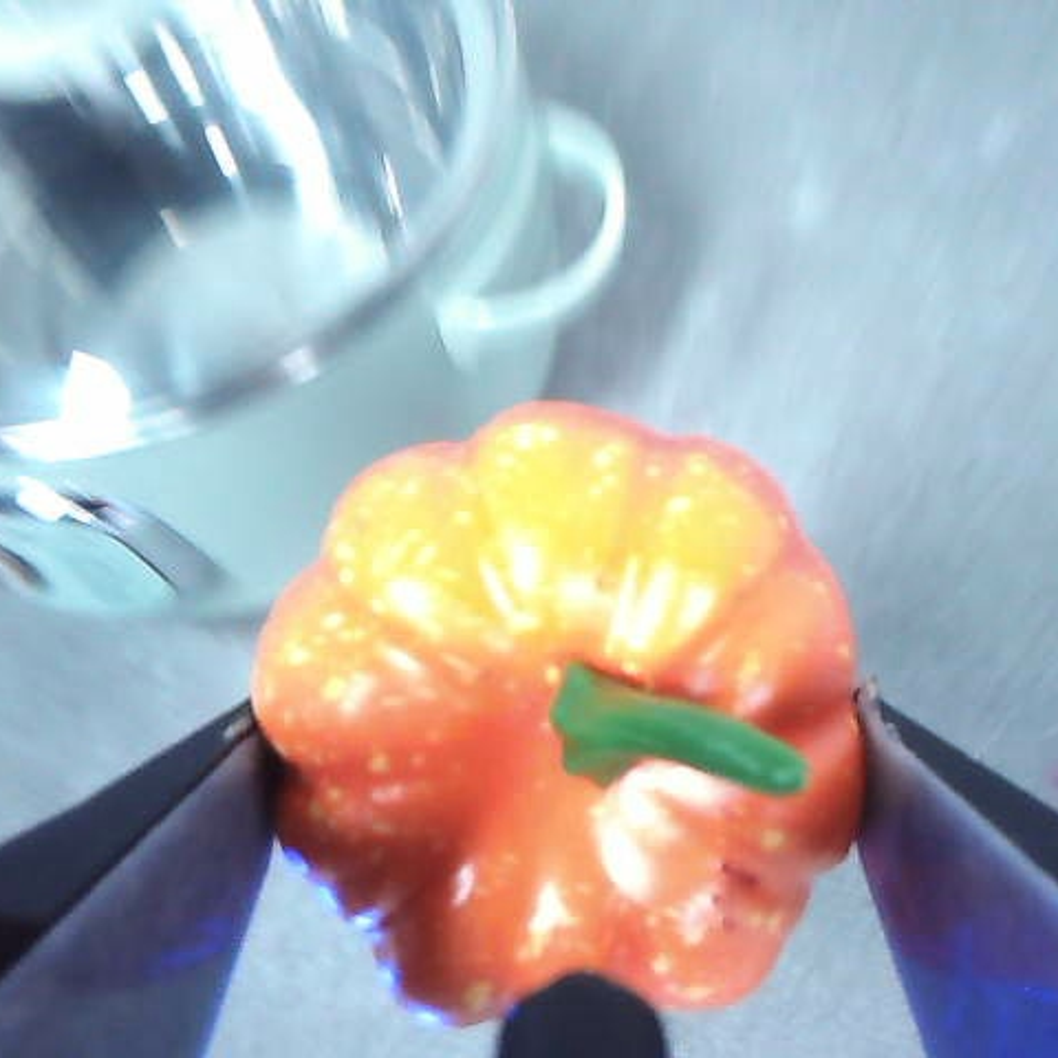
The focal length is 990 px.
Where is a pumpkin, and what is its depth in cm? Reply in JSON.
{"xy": [558, 717], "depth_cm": 9.7}
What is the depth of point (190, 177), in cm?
39.0
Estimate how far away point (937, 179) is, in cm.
43.0
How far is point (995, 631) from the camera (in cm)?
35.2
